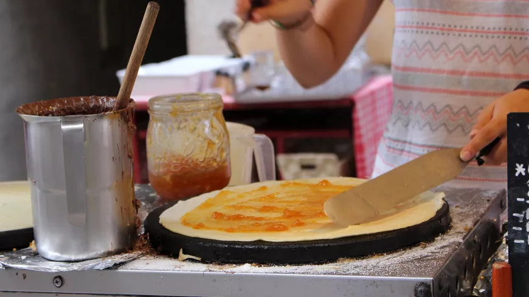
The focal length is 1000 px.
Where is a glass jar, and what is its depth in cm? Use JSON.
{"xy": [186, 146], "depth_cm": 149.9}
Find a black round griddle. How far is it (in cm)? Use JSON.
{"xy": [290, 248], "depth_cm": 121.4}
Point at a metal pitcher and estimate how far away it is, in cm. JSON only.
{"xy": [81, 176], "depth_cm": 123.2}
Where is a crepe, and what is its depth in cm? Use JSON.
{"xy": [284, 211], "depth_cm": 135.9}
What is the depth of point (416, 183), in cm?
136.9
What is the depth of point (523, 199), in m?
1.152
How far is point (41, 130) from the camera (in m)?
1.224
